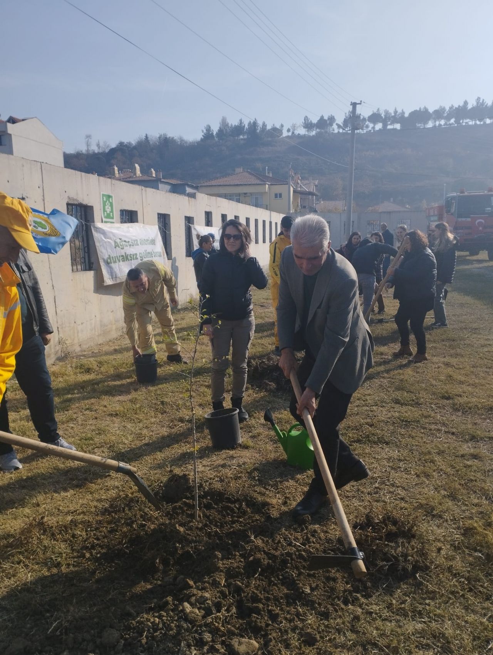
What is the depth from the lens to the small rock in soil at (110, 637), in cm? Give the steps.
Opposite edges: (101, 637), (121, 637)
Real size parallel to the image plane ≈ 9.0 cm
Size in pixels = 121 - 101 = 20 px
Focal length ≈ 480 px
Depth = focal length * real size / size in pixels = 480 * 9.0 / 20 = 216.0 cm
